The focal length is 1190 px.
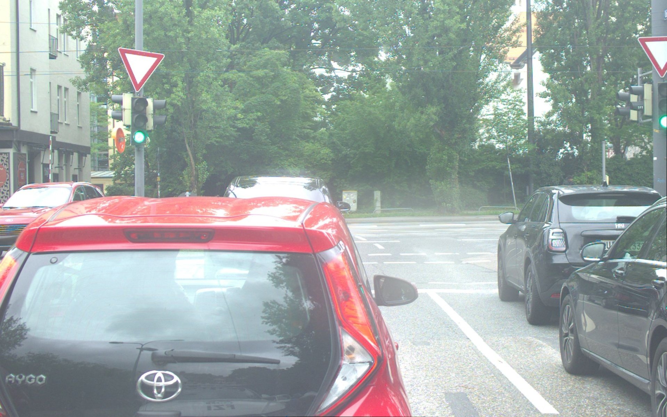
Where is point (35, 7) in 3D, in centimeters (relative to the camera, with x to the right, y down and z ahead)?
(-1528, -1010, 6142)

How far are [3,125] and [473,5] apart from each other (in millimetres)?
23883

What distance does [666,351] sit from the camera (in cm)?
697

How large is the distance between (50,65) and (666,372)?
60504 millimetres

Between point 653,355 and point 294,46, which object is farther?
point 294,46

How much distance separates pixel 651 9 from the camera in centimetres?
5633

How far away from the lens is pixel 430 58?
4973 cm

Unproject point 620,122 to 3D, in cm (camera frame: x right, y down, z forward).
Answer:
(1476, -416, 6082)

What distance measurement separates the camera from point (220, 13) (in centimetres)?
4932

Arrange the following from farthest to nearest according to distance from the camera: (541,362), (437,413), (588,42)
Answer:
(588,42) > (541,362) > (437,413)

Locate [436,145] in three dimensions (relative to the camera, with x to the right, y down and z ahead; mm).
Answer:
(5264, -2927, 59369)

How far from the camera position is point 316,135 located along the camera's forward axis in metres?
62.3

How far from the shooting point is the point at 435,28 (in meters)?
53.2

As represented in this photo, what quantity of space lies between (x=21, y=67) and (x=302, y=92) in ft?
46.2

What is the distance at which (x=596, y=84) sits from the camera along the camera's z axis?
2296 inches

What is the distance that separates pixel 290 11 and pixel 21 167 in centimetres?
1742

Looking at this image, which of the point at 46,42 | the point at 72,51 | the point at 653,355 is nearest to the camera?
the point at 653,355

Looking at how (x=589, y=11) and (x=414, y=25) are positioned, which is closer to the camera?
(x=414, y=25)

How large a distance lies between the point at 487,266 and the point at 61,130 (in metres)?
48.5

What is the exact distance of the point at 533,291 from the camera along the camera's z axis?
13.1 metres

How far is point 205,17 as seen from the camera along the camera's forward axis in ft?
171

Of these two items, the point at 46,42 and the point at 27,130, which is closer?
the point at 27,130

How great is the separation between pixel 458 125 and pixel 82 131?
3141 centimetres
